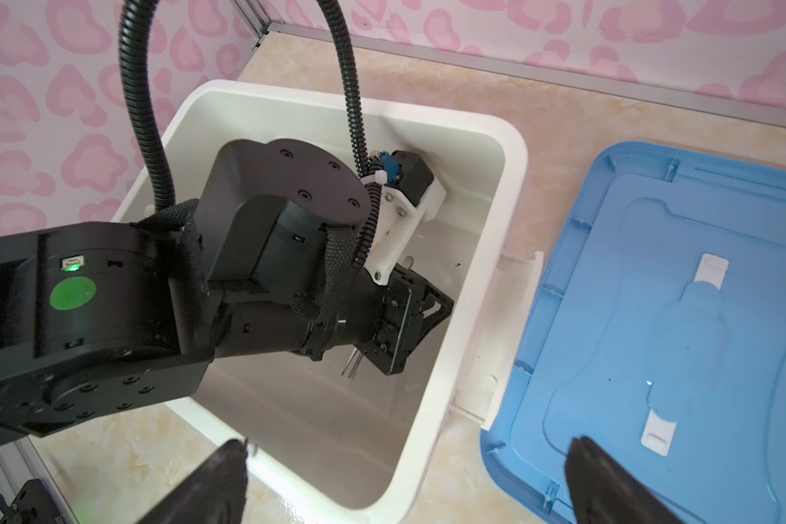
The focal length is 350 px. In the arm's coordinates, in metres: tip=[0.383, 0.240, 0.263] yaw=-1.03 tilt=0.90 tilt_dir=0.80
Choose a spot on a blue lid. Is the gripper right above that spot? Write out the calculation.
Blue lid: pixel (765, 358)
Where the gripper would land: (486, 425)
Error right in the picture ≈ 0.219 m
Error up in the picture ≈ 0.046 m
Picture right, in the arm's axes = (cos(yaw), sin(yaw)) = (cos(-1.03), sin(-1.03)) = (0.515, -0.857)
Picture up, in the arm's axes = (-sin(yaw), cos(yaw)) = (0.857, 0.515)
Move = error right · picture right + error up · picture up = 0.219 · (0.515, -0.857) + 0.046 · (0.857, 0.515) = (0.152, -0.164) m
Goal = tip + move = (0.383, 0.240) + (0.152, -0.164) = (0.535, 0.076) m
Distance to move = √(0.152² + (-0.164)²) = 0.224 m
Lined up (within 0.02 m)? 0.224 ≥ 0.02, so no
